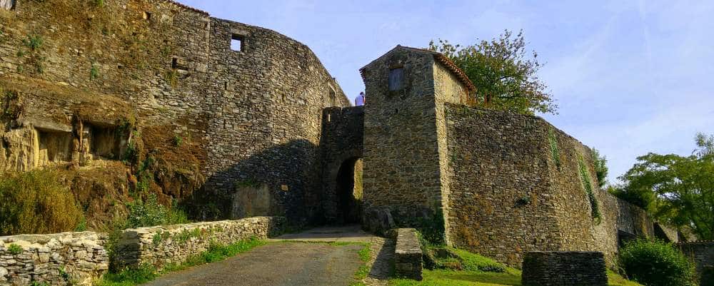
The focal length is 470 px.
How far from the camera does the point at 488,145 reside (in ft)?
63.6

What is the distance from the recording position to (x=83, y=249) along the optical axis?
8.38 meters

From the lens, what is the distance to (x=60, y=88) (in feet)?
52.0

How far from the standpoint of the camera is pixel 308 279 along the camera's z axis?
960 cm

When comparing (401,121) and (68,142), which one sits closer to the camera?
(68,142)

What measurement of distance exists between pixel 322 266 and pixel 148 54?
12.6 meters

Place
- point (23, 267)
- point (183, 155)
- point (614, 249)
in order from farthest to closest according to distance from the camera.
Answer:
point (614, 249) → point (183, 155) → point (23, 267)

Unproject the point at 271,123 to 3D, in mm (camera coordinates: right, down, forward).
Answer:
(-3760, -850, 20625)

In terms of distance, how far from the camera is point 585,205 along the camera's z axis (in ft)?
78.8

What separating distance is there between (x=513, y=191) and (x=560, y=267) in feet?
17.8

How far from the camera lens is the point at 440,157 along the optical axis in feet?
57.7

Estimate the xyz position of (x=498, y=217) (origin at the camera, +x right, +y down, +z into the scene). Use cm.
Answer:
(558, 294, 1852)

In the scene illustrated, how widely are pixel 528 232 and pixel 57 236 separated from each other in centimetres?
1637

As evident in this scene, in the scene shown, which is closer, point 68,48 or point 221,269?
point 221,269

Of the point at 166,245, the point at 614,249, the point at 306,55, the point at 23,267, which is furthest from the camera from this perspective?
the point at 614,249

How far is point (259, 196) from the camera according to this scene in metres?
19.4

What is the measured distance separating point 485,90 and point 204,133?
19.8m

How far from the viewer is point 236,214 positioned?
18.5 meters

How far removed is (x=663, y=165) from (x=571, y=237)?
68.1 ft

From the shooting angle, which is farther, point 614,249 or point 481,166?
point 614,249

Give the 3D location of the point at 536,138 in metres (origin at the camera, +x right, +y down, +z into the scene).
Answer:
(7.97, -0.19, 20.77)

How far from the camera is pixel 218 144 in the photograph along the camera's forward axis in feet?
63.0

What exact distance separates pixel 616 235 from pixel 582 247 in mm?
8679
